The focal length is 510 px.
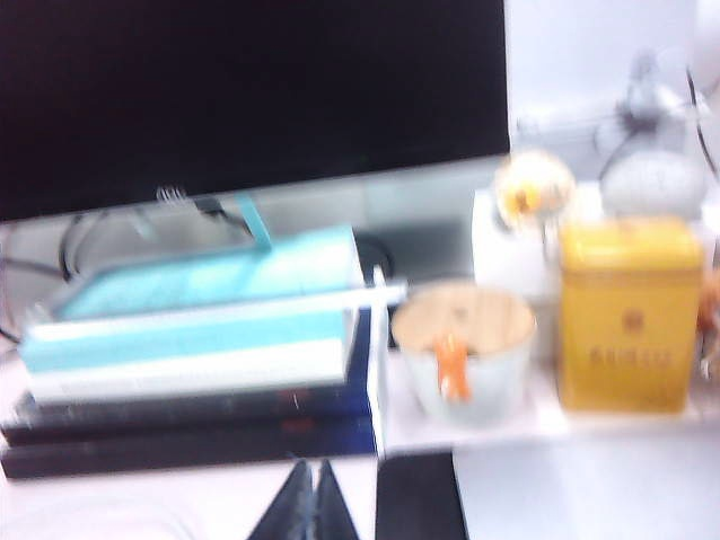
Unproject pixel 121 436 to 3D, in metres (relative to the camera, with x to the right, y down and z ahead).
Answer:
(-0.181, 0.127, 0.393)

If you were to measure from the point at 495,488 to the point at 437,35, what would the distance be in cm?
30.9

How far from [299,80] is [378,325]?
21.0 cm

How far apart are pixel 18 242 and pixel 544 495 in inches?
24.56

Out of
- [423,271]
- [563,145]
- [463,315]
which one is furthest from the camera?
[423,271]

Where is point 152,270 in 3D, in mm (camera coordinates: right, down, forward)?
(-205, 0, 512)

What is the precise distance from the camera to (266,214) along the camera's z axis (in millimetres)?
595

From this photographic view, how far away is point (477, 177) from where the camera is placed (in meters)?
0.56

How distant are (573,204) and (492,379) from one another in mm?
155

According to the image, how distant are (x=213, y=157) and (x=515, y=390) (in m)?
0.29

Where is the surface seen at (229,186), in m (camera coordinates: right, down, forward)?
(-0.104, -0.067, 0.413)

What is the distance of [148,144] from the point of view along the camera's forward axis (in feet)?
1.32

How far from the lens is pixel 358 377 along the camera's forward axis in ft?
1.28

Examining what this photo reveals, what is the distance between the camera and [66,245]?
58.6 centimetres

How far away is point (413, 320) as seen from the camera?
38.9 centimetres

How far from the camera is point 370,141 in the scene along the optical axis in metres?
0.40

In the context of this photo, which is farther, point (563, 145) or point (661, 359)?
point (563, 145)

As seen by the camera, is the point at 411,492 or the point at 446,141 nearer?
the point at 411,492

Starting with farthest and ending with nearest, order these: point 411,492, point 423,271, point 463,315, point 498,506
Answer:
point 423,271, point 463,315, point 411,492, point 498,506

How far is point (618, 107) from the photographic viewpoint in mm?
561

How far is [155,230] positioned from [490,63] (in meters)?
0.38

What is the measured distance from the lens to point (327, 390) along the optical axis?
1.246ft

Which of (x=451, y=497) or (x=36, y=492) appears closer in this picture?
(x=451, y=497)
